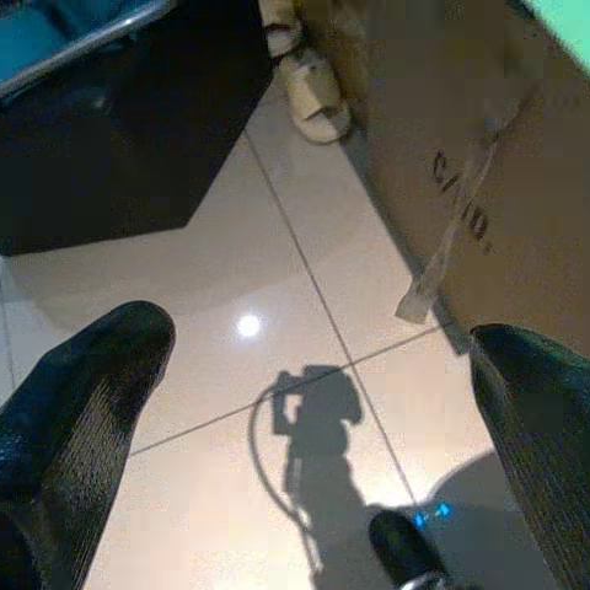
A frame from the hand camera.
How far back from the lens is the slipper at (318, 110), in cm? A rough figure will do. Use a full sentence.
The range from the camera to the slipper at (318, 110) is 86 cm.
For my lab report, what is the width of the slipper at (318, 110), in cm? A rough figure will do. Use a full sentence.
To fit around the slipper at (318, 110), the fingers should spread 9 cm.
